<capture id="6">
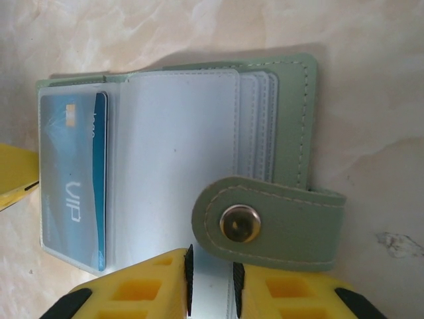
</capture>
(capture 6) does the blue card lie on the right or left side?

left

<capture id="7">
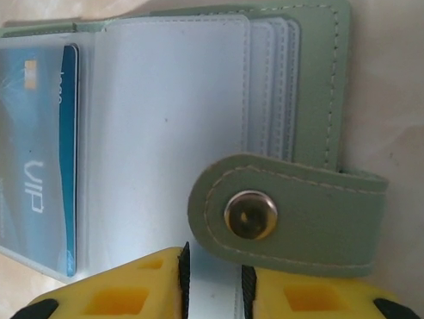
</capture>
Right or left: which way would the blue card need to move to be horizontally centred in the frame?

right

